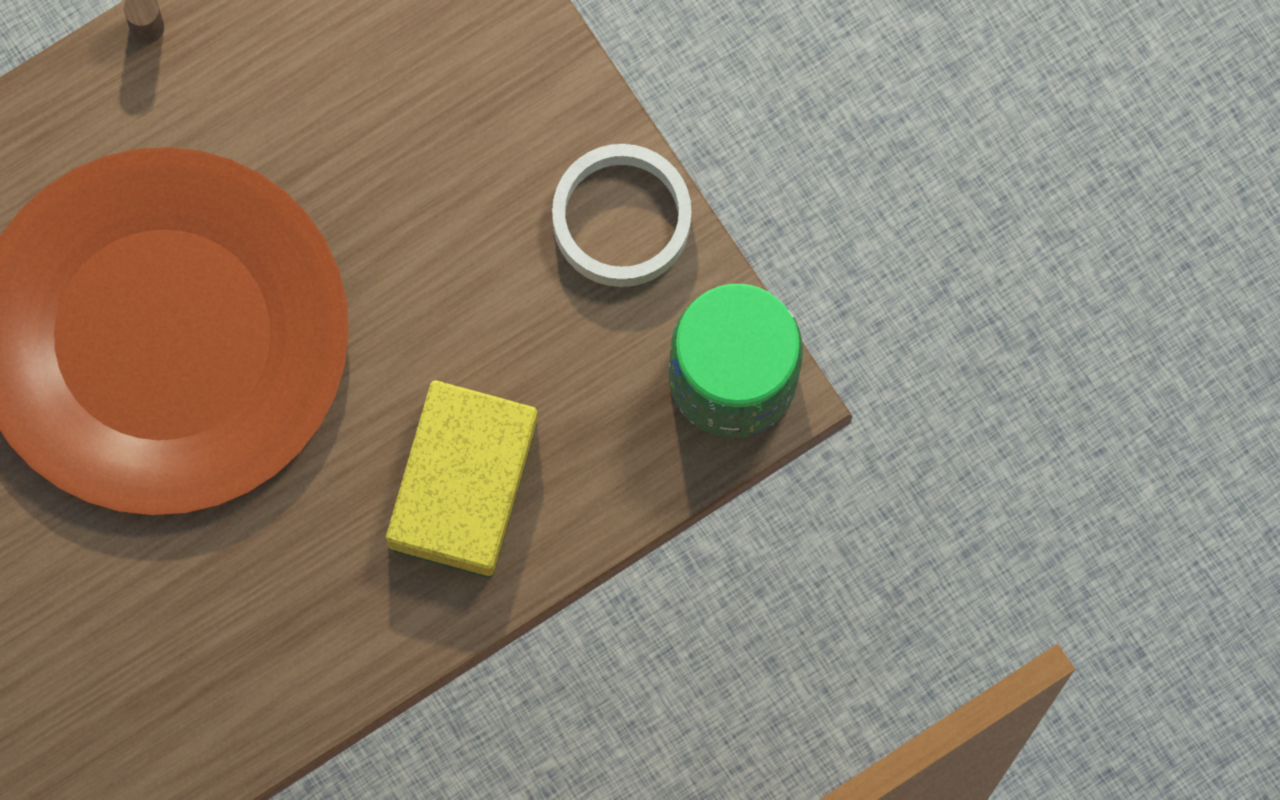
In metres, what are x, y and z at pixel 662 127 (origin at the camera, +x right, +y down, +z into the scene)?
(0.019, -0.232, 4.126)

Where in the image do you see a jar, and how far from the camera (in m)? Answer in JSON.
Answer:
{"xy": [735, 360], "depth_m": 3.122}

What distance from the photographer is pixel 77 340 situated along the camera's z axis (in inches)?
126.79

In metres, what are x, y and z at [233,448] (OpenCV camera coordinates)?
(-0.268, 0.032, 3.200)

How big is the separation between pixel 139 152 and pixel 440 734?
0.917 m

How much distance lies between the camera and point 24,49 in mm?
4133

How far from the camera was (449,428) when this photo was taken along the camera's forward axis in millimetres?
3177

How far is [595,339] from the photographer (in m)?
3.229

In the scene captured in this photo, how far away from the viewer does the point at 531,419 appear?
3.179 m

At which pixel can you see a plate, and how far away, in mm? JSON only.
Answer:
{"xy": [166, 330], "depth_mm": 3223}

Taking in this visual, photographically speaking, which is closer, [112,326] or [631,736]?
[112,326]

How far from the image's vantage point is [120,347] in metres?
3.220

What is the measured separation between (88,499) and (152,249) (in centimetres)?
17.7

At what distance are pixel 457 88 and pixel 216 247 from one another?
19.5 cm

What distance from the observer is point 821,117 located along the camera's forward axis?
413.0 centimetres

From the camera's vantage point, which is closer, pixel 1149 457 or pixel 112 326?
pixel 112 326

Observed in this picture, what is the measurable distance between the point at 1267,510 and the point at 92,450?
1240mm

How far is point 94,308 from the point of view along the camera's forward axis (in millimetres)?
3225
